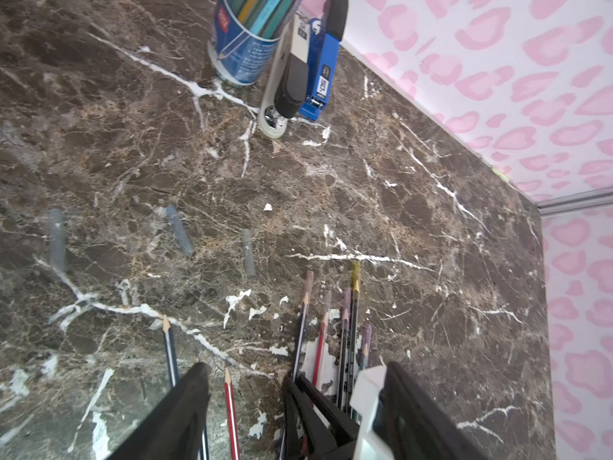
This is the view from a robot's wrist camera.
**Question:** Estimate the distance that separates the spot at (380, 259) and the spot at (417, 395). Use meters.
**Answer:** approximately 0.317 meters

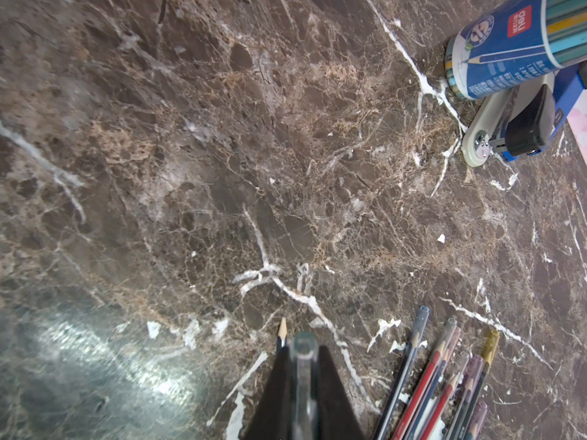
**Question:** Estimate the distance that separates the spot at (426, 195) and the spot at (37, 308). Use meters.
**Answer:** approximately 0.295 meters

